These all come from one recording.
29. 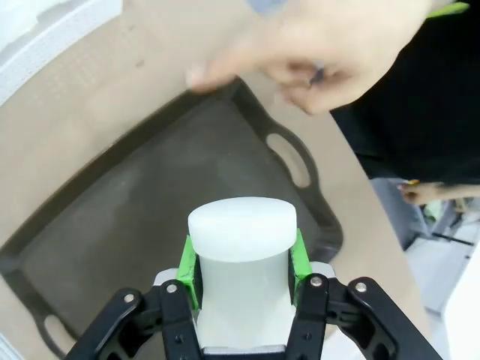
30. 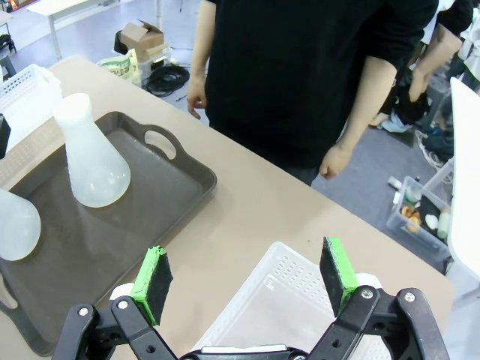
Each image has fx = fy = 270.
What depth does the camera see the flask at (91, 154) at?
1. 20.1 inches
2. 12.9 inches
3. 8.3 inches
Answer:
2.
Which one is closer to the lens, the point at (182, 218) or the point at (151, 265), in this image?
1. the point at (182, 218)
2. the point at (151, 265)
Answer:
2.
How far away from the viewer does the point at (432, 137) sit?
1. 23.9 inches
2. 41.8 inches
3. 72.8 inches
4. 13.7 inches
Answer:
3.
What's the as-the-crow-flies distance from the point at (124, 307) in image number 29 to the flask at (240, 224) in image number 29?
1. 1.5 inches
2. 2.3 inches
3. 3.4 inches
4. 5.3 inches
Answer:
2.
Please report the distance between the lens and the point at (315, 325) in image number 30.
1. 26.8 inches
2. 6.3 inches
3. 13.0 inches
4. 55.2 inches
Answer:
3.
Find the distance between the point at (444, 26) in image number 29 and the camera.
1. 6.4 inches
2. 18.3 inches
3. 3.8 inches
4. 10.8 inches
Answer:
4.
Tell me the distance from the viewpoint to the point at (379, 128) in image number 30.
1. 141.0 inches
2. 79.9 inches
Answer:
2.
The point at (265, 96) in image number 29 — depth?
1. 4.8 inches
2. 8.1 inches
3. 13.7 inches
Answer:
3.
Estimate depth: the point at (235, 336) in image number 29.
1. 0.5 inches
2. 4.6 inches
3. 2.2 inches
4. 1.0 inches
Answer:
2.
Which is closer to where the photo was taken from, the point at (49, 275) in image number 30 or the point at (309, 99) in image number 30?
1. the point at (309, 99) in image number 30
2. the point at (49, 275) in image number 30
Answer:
2.
